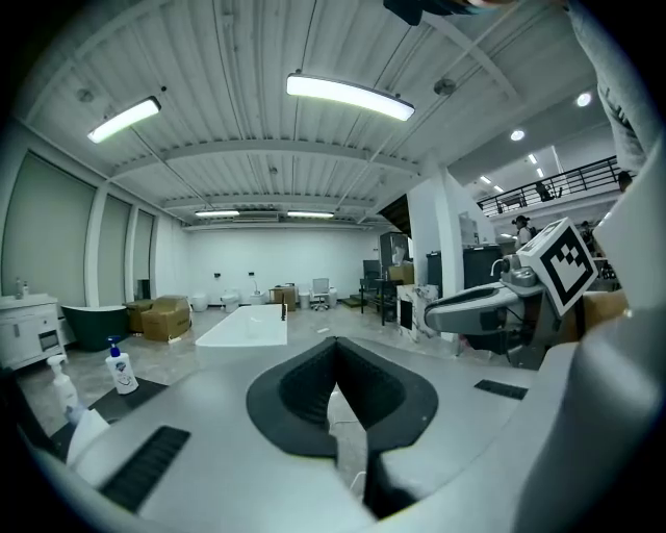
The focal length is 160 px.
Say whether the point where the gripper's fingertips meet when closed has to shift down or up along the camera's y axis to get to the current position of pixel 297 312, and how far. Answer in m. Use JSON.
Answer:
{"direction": "down", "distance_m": 1.295}

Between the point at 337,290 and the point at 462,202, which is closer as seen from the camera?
the point at 462,202

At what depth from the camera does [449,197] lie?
2.055 metres

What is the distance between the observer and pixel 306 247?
202.60 inches

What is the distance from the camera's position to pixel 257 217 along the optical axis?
411.4 centimetres

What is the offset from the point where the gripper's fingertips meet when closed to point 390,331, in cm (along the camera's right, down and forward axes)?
(99.0, 116.8, 245.8)

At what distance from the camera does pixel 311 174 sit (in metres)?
2.794

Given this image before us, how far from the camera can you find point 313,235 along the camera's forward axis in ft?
17.148

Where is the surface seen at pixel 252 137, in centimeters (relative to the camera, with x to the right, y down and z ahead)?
(-112.2, -171.2, 168.9)

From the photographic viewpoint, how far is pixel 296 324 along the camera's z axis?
10.290 feet

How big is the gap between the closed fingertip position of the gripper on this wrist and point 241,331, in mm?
2208

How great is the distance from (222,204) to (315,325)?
3.496 m

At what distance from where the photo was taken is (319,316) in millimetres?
3651

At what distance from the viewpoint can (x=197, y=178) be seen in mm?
2289

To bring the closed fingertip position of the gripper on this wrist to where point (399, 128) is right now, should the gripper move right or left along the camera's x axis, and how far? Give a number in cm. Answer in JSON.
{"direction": "right", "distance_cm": 85.4}

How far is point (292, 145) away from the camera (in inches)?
73.10

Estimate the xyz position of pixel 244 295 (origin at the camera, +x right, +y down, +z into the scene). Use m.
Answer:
(-2.843, 1.034, 4.541)

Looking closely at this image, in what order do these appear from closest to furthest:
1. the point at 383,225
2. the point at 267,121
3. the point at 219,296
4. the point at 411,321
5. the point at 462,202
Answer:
the point at 267,121 → the point at 411,321 → the point at 462,202 → the point at 219,296 → the point at 383,225

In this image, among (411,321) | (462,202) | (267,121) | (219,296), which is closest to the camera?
(267,121)

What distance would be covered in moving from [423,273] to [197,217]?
632.8 cm

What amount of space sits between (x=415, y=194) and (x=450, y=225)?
127.8cm

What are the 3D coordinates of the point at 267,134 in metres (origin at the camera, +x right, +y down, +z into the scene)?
(-0.890, -1.722, 1.690)

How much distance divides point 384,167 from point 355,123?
35.25 inches

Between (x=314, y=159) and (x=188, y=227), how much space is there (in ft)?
14.580

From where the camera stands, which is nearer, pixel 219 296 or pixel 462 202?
pixel 462 202

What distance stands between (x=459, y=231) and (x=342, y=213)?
3438mm
